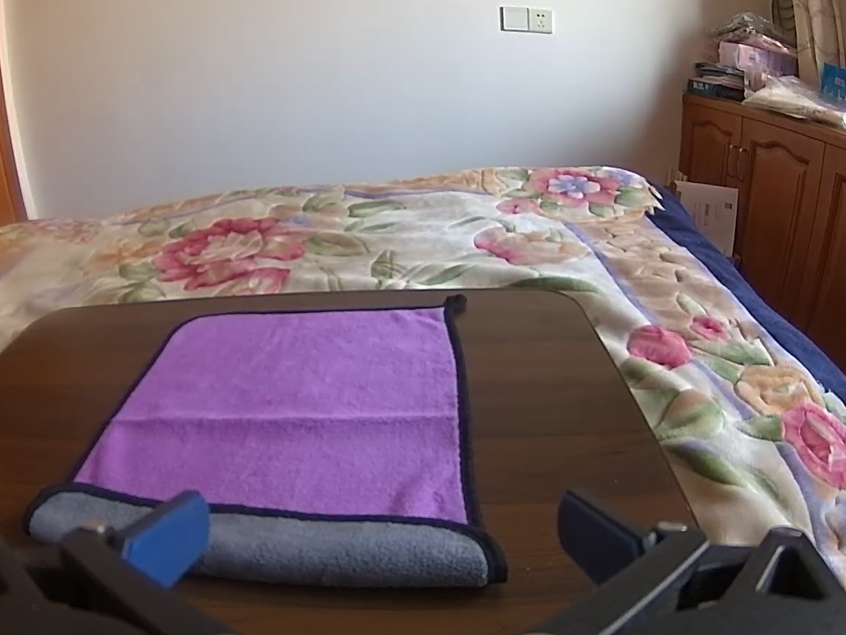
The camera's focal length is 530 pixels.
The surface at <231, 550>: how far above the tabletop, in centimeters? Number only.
1.7
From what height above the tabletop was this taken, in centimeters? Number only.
24.2
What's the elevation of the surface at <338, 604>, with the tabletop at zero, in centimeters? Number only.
0.0
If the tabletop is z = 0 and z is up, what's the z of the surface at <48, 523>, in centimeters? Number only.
2.0
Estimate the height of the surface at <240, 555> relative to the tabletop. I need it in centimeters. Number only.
1.7
